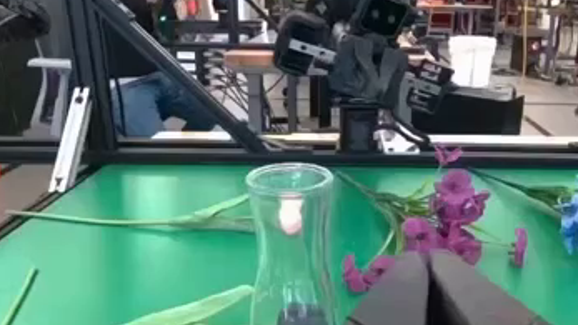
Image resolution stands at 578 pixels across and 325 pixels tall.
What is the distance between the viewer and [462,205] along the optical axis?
46.8 cm

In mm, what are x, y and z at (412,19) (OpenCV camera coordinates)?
(133, -154, 574)

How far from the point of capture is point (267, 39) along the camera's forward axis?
226.4 centimetres

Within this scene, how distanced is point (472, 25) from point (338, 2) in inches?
186.40

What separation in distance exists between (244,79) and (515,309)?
2.12 metres

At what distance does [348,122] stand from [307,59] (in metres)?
0.20

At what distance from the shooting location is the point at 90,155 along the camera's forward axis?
0.78m

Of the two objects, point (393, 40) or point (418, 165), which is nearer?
point (393, 40)

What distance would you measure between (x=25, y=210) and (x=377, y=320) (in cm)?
62.7

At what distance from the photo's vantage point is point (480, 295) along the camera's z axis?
0.08m

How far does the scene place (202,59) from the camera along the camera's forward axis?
7.025 feet

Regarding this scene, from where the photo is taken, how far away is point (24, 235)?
56.9cm

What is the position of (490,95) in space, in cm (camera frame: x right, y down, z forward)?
(100.0, -33.2, 258.1)

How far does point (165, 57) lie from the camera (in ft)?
2.45

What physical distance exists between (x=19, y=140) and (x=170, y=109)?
64.91 inches

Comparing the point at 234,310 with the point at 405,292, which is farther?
the point at 234,310

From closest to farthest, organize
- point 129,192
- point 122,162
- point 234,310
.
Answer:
point 234,310, point 129,192, point 122,162

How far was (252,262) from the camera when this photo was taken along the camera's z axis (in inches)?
19.39

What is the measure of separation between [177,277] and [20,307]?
11.6 centimetres

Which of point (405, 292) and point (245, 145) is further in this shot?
point (245, 145)

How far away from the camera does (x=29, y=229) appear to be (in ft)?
1.92

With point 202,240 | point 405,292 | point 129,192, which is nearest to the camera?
point 405,292

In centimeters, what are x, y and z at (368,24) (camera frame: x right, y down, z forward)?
(8.7, -14.7, 57.5)
